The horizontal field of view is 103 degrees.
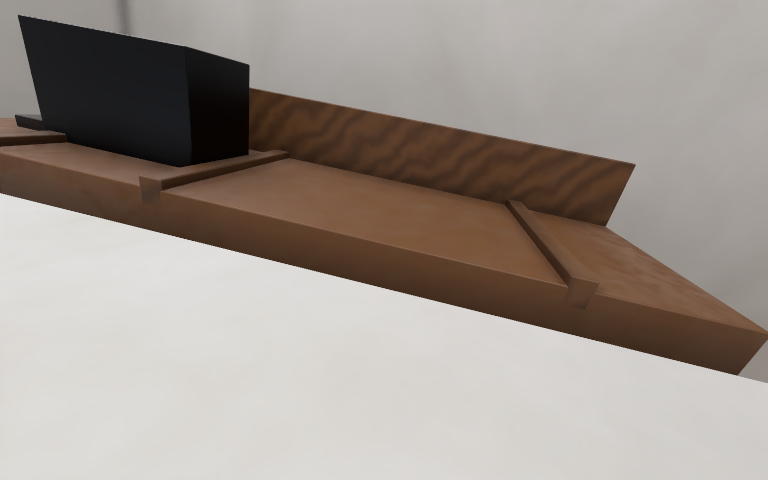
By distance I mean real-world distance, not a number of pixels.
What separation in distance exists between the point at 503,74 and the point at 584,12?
0.649 ft

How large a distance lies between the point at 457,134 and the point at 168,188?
0.389m

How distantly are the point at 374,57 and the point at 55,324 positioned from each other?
0.827 metres

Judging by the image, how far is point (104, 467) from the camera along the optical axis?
0.346ft

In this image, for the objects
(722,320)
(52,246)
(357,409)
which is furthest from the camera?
(722,320)

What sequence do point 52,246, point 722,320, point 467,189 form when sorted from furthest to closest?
point 467,189
point 722,320
point 52,246

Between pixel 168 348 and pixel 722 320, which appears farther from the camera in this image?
pixel 722 320

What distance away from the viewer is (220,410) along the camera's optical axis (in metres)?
0.131

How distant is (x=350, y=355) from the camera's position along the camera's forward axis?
0.565 ft

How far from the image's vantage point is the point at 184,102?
340 mm

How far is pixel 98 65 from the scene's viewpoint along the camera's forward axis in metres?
0.341

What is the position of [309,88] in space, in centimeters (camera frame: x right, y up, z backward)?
(-20.3, 41.4, -84.4)

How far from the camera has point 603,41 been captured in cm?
70.4

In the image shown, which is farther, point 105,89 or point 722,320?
point 105,89

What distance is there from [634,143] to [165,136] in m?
0.971

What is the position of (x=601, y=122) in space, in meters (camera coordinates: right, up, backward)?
(0.535, 0.289, -0.761)

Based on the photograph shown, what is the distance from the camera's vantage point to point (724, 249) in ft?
2.686

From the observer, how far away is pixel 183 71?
328 mm

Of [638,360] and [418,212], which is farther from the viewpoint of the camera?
[418,212]

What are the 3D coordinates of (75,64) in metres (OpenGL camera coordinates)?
(-0.344, 0.196, -0.345)

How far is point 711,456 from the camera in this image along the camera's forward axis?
0.154 meters

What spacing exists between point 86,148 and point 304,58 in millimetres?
598

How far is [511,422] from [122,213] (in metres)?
0.379
